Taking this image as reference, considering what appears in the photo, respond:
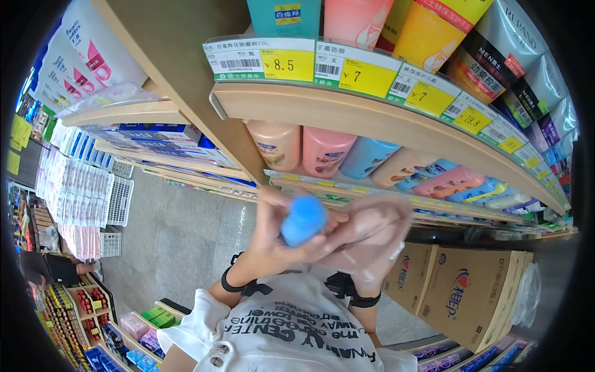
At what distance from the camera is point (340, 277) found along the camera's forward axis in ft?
0.936

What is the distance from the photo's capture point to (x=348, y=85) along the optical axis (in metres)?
0.118

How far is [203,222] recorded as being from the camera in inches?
52.24

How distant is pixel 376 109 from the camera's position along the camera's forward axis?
0.398 feet

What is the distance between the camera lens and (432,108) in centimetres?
11.1

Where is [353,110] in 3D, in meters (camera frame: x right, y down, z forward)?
(0.042, -0.054, 0.127)

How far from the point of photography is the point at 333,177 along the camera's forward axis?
439 millimetres

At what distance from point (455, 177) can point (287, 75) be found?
1.146 ft

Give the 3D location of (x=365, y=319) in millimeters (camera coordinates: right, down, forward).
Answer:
(137, 265, 281)

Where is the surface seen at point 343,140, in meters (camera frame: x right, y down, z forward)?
(0.067, -0.061, 0.258)

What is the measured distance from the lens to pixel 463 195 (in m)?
0.342

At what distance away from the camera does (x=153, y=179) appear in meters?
1.394

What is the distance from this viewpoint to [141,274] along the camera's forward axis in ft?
4.121
